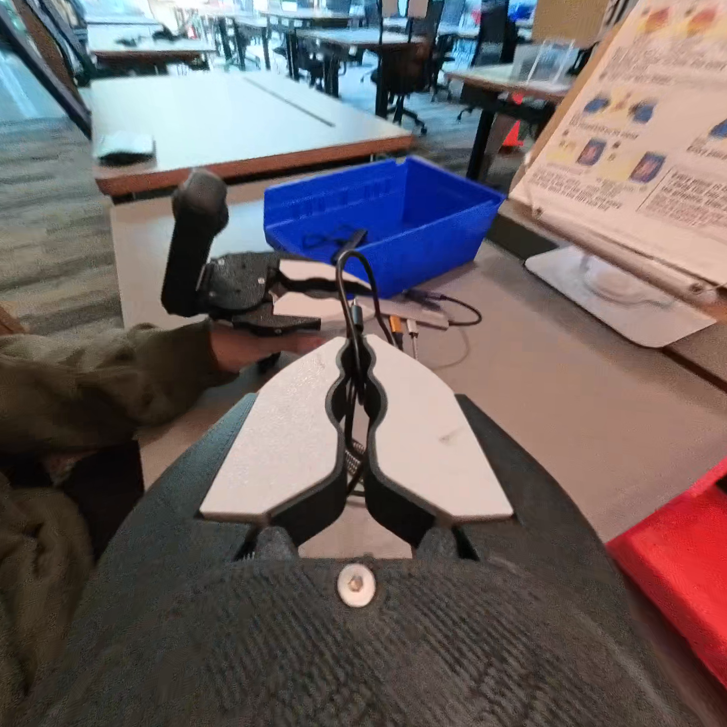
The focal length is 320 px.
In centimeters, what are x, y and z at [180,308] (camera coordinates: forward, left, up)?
(27.1, 15.8, 4.7)

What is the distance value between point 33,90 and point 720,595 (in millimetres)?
6561

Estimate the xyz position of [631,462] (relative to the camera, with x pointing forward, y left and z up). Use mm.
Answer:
(314, -253, -93)

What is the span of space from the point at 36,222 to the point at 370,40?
285.0 cm

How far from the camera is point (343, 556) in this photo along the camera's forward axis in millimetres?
251

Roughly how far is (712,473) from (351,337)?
0.24 m

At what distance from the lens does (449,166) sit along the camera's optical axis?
2.94 meters

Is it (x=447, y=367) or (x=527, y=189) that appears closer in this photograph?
(x=447, y=367)

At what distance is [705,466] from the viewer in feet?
1.03

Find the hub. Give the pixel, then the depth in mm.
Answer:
(423, 315), 332 mm

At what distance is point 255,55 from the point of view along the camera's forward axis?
14.236 feet

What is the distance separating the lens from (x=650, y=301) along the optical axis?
47.7 centimetres

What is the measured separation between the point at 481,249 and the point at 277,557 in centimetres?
60.4

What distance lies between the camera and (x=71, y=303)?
1517 mm

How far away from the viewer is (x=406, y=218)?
0.62 m

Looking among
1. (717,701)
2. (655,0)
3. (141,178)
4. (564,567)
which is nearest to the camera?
(564,567)

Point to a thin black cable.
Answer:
[340, 283]

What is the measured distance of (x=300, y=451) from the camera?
0.252ft
